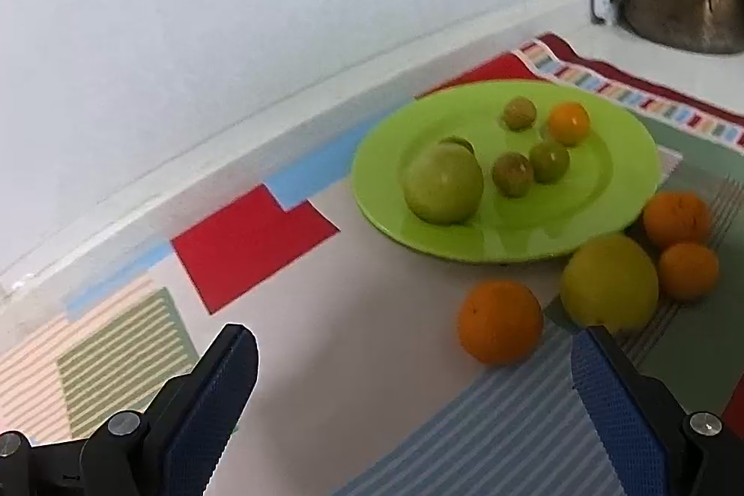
Operator: Which way, left or right, should the view swing so the shot moves off the large green fruit at (x=442, y=183) and onto the big yellow-green fruit at (x=608, y=281)?
Robot: Right
Operator: A tray lid slides in from the camera's right side. Which is hidden last: the big yellow-green fruit at (x=608, y=281) or the large green fruit at (x=442, y=183)?
Robot: The large green fruit
